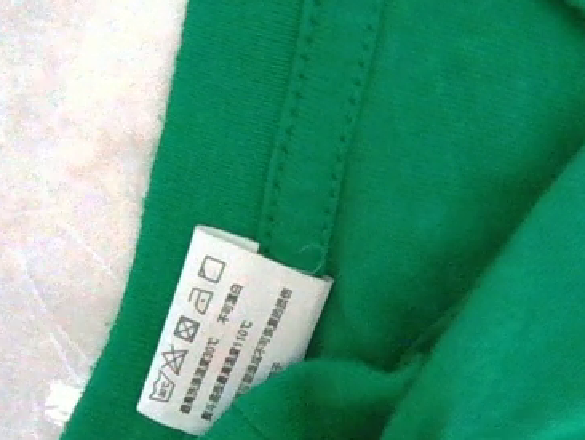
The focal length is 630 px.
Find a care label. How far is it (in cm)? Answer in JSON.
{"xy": [235, 330], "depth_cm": 9.1}
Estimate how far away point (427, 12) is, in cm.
8.6
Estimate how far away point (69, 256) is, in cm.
9.1
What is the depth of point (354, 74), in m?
0.085
